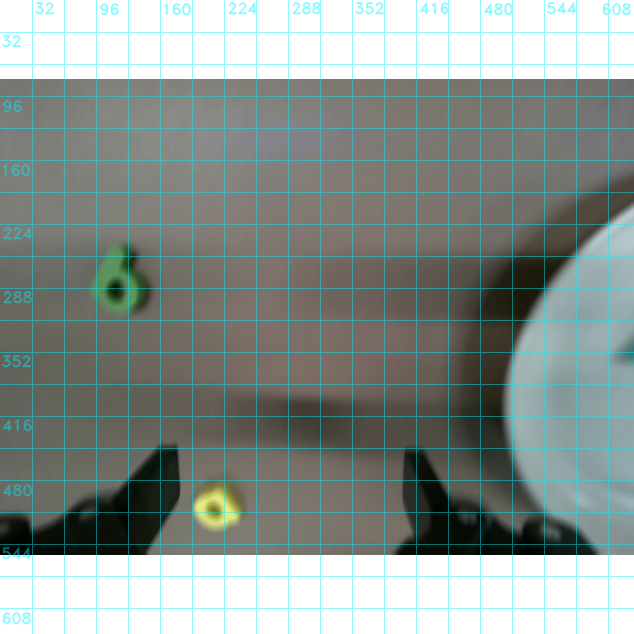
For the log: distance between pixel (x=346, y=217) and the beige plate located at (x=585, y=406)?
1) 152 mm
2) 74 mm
1) 152 mm
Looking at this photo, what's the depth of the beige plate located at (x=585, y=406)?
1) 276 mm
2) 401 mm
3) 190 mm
3) 190 mm
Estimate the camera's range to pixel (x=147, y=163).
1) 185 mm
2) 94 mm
1) 185 mm
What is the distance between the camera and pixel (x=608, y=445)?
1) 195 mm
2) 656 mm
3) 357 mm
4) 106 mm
1) 195 mm
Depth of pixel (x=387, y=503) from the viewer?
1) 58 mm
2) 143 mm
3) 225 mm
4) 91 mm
3) 225 mm
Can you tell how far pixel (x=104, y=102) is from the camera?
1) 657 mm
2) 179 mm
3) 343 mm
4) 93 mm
2) 179 mm
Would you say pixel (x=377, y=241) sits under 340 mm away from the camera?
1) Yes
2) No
1) Yes
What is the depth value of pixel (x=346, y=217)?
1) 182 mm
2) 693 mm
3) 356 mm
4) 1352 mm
1) 182 mm
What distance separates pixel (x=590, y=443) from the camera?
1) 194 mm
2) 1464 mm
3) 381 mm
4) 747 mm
1) 194 mm
